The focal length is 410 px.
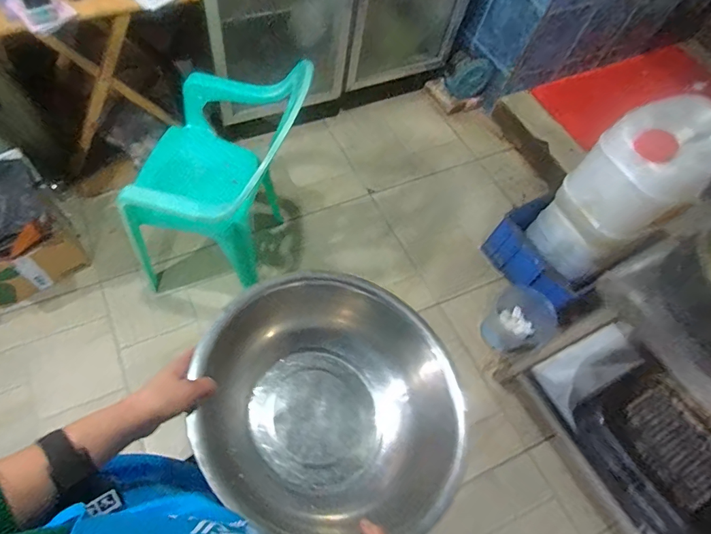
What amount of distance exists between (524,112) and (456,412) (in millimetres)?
1880

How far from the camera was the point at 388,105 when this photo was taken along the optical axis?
2.118 meters

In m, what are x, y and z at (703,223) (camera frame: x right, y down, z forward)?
(0.685, -0.082, 0.908)

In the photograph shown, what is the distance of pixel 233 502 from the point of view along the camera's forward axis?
46.0cm

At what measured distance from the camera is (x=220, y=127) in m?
1.722

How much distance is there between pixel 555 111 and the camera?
228.1 centimetres

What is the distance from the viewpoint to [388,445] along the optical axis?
622 mm

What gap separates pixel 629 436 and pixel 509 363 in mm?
385

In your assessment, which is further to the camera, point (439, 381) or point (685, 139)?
point (685, 139)

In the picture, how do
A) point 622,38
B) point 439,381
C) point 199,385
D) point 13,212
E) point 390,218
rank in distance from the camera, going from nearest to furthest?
1. point 199,385
2. point 439,381
3. point 13,212
4. point 390,218
5. point 622,38

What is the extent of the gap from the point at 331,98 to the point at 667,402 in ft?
5.431

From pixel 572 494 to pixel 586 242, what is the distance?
2.714ft

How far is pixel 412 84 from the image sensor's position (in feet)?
6.976

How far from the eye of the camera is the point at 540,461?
1.430 meters

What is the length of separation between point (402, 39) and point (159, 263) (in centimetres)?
146.3

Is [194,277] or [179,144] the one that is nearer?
[179,144]

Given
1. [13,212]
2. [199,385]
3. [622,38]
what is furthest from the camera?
[622,38]

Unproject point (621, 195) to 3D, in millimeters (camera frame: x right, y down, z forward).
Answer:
(799, -214, 1369)

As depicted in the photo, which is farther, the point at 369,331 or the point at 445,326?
the point at 445,326

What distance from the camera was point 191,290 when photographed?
4.893 ft

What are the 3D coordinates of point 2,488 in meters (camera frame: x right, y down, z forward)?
(-0.317, 0.198, 0.329)

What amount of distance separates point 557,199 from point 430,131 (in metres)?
0.786

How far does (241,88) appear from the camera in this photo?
4.272ft
